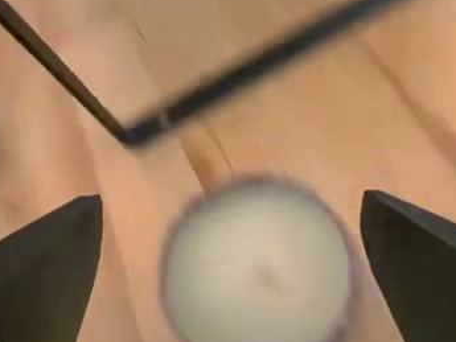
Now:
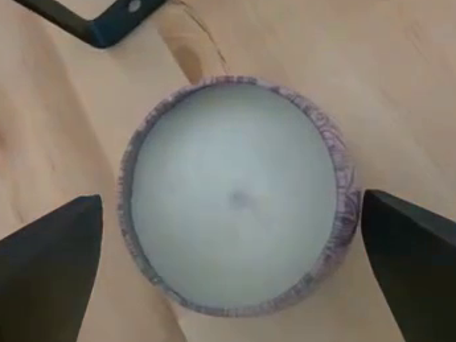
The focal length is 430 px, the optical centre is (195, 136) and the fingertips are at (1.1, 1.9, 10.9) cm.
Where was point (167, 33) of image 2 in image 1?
[187, 144]
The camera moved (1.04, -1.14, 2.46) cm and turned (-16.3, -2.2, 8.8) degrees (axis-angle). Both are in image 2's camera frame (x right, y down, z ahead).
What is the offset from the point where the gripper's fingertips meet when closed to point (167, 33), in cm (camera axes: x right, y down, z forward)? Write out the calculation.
In image 1: (187, 144)
Lens distortion: small
Without the rotation = (187, 144) rotated by (16.3, 2.2, -8.8) degrees = (195, 19)
Parallax in x = 195 - 167 = 28 px
Pixels from centre = 195 - 195 = 0 px
Depth = (focal length · move right - pixels from centre · move ahead) / parallax = (430 · 1.04 - 0 · 2.46) / 28 = (447.2 - 0) / 28 = 447.2 / 28 = 16.0 cm
Right of the camera = (x - centre x) · depth / focal length = (167 - 195) · 16.0 / 430 = -1.0 cm
Down from the camera = (y - centre y) · depth / focal length = (33 - 136) · 16.0 / 430 = -3.8 cm
Offset = (right, down, depth) - fingertips = (-1.0, -3.8, 16.0) - (1.1, 1.9, 10.9) = (-2.1, -5.7, 5.1) cm
Is that point where the fingertips would close? no
